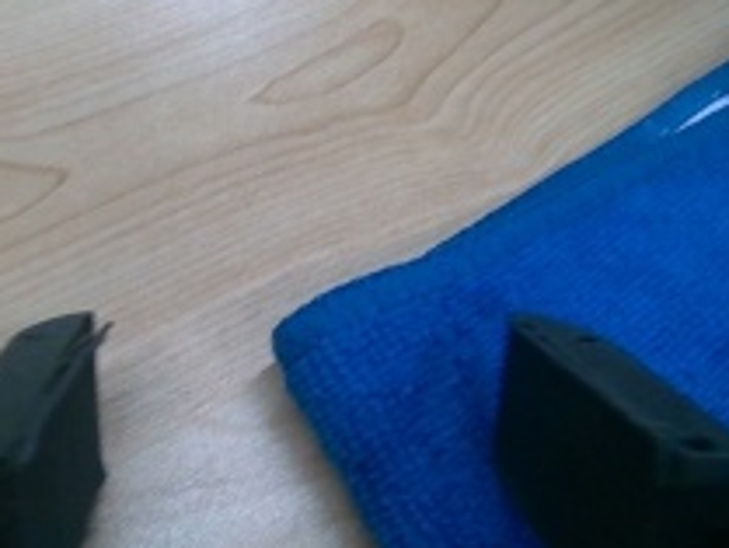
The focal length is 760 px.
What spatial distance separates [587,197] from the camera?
129mm

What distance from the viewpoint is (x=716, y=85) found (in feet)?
0.529

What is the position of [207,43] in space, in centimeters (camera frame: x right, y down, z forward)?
(-3.0, -4.4, 14.5)

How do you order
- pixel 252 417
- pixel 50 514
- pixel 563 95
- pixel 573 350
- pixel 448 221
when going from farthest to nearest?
pixel 563 95, pixel 448 221, pixel 252 417, pixel 573 350, pixel 50 514

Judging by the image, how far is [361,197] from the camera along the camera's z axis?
5.32 inches

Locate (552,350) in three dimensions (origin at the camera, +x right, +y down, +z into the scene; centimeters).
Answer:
(2.0, 0.9, 8.7)

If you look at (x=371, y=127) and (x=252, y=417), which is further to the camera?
(x=371, y=127)

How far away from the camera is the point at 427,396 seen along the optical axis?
0.098 m

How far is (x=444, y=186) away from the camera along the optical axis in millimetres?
140

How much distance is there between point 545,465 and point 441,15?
106mm

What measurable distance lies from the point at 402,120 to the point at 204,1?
0.152ft

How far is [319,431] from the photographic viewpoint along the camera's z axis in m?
0.097

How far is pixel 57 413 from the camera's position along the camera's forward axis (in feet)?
0.228

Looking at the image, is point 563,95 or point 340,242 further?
point 563,95

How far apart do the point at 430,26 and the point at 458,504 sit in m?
0.103

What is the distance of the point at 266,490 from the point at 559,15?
0.119 m

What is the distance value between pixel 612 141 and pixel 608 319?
0.053 meters

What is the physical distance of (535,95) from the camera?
15.7 cm

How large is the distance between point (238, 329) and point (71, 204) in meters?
0.036

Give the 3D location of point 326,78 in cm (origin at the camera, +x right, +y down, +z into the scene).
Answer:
(-0.8, -3.7, 14.7)

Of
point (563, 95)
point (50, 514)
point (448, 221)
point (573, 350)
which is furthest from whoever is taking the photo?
point (563, 95)

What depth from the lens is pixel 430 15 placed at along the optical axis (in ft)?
0.533

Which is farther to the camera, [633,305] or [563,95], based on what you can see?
[563,95]
